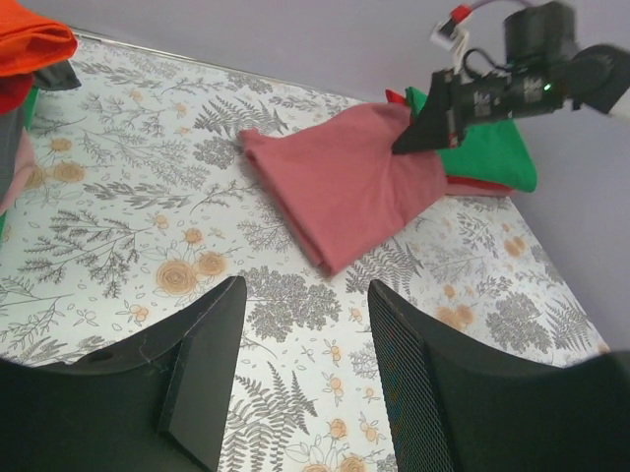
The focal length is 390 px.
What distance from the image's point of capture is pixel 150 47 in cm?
59.7

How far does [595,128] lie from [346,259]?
600mm

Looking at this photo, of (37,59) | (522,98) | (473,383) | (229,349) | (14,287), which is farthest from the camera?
(522,98)

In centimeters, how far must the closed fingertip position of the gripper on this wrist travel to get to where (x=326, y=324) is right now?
30.2

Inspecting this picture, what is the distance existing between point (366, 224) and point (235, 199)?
17.6cm

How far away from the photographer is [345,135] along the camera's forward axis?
54.4 centimetres

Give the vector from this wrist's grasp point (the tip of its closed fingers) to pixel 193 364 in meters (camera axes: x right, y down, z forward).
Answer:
(-0.024, 0.010, -0.065)

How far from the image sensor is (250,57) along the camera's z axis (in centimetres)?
65.9

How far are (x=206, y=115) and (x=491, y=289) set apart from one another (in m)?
0.515

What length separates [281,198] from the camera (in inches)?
19.31

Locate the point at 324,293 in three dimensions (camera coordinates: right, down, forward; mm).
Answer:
(20, 64, 463)

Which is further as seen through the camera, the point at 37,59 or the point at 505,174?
the point at 505,174

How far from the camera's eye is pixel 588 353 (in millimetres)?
652

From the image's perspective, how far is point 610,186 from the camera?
70.4 centimetres

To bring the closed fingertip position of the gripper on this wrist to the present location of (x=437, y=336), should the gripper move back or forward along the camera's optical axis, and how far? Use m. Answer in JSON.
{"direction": "back", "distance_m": 0.062}

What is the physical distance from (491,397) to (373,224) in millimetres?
485

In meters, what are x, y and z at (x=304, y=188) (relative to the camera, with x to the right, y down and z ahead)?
(-0.003, -0.067, 0.508)

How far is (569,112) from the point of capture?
0.758 meters

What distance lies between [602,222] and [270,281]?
662 mm

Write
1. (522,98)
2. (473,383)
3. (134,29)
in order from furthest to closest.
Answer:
(134,29) → (522,98) → (473,383)

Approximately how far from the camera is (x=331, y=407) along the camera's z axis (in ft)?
1.272

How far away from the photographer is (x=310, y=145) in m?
0.540

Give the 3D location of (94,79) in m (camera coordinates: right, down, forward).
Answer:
(-0.271, -0.205, 0.487)

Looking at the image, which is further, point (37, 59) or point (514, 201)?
point (514, 201)

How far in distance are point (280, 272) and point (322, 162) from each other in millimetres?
177

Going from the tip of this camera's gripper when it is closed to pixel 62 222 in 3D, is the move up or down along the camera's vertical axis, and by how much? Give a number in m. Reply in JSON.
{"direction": "up", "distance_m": 0.034}
